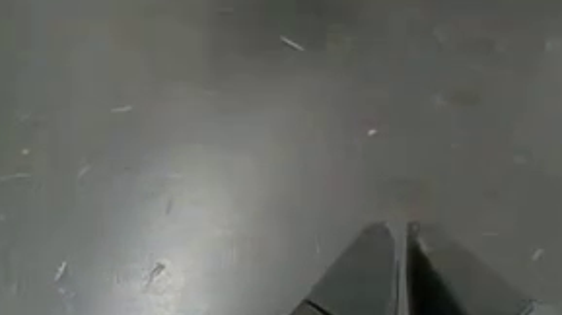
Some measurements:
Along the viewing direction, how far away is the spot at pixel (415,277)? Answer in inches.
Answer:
3.7 in
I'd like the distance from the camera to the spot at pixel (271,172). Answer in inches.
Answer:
9.5 in
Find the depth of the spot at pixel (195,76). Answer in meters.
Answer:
0.254 m
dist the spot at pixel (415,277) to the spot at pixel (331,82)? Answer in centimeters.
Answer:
17.1 cm
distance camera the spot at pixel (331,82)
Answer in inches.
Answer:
10.1 in
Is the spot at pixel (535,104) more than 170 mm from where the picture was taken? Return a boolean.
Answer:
true
